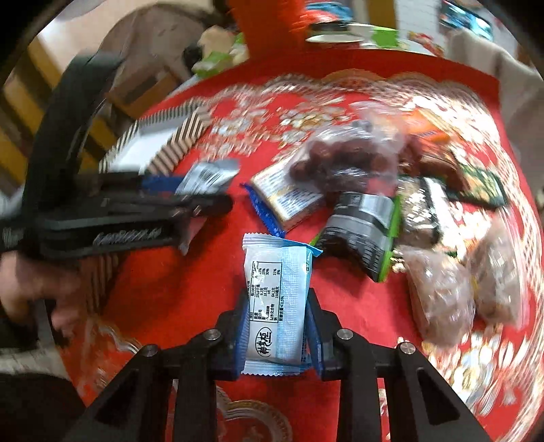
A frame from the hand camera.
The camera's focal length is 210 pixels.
Compute the depth of the blue packet near x=277, y=306 in camera coordinates.
4.1 inches

delta depth point x=430, y=313 vs point x=194, y=409?
2.0 inches

quick check: point x=111, y=355 or point x=421, y=199 closer to cam?
Point x=421, y=199

does point x=352, y=299 sit closer to the lens than point x=162, y=354 does
Write 1 for yes and 0 for no.
0

How far do you reckon point x=255, y=380 is from the blue packet near x=277, y=306?
2.6 inches

